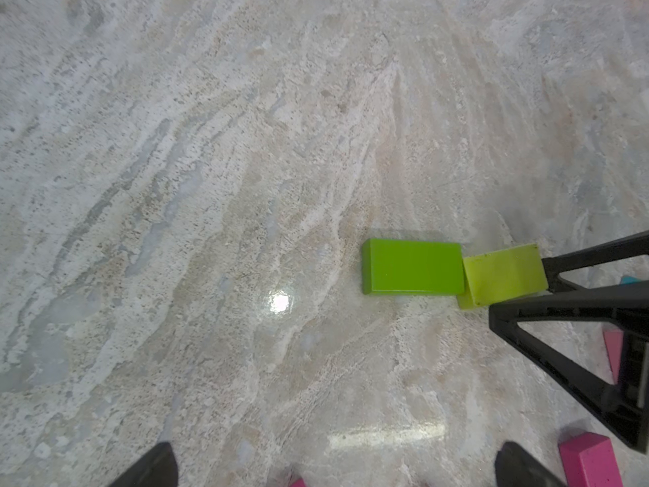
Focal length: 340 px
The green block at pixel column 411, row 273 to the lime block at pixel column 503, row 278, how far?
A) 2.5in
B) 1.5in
A) 2.5in
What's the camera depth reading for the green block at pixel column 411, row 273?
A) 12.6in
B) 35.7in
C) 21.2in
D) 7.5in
D) 7.5in
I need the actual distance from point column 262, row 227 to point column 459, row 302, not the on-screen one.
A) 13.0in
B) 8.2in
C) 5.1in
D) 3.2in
C) 5.1in
